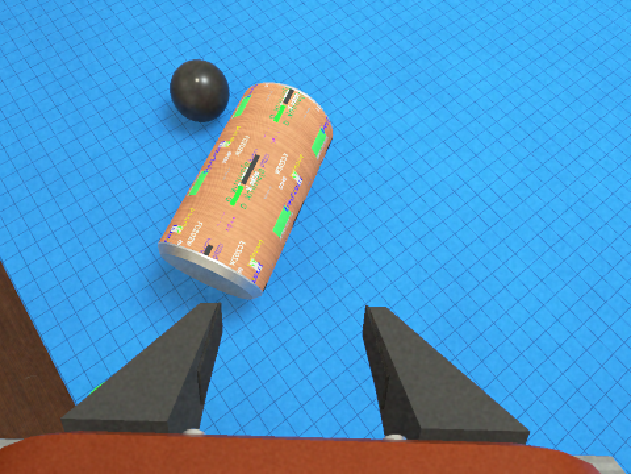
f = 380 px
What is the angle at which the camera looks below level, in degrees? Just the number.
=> 69
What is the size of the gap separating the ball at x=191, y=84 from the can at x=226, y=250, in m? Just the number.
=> 0.018
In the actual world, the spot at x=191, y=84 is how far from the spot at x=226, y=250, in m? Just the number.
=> 0.131
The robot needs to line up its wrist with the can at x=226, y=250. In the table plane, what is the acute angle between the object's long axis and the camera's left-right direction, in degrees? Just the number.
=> 68
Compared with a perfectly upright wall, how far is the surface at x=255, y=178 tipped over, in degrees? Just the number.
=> 77
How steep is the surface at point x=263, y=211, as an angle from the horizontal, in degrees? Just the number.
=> 34
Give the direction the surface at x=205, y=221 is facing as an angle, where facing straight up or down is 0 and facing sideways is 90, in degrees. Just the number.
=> 10
